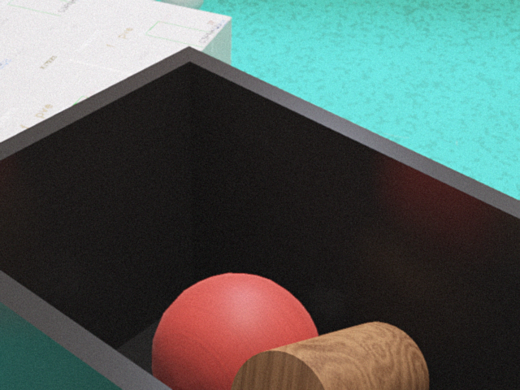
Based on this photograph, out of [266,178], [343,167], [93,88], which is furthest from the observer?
[93,88]

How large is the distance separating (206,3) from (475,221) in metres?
0.56

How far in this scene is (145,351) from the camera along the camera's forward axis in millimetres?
655

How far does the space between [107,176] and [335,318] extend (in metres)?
0.15

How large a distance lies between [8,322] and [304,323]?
0.13 metres

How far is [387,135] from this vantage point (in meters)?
0.85

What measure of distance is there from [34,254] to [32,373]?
4.86 inches

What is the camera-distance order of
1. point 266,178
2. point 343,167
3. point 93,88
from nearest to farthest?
point 343,167 → point 266,178 → point 93,88

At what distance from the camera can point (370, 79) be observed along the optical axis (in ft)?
3.01

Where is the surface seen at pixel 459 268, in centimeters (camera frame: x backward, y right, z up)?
(-53.1, 9.5, -3.5)

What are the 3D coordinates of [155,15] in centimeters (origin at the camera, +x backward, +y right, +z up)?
(-87.4, -8.2, 14.0)

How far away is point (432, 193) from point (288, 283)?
0.436 feet

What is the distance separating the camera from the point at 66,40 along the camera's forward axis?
2.754ft

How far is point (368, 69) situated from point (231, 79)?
0.37 meters

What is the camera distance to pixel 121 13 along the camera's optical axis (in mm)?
876

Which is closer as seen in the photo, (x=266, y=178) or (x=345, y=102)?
(x=266, y=178)

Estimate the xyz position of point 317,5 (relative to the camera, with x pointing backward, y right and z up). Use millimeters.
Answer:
(-1022, 52, 174)

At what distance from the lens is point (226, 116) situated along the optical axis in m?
0.60

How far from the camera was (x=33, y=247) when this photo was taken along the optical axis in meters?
0.56

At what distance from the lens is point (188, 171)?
2.091ft

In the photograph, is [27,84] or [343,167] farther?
[27,84]

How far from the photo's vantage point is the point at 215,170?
62.3 centimetres

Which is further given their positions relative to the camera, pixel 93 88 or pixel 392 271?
pixel 93 88
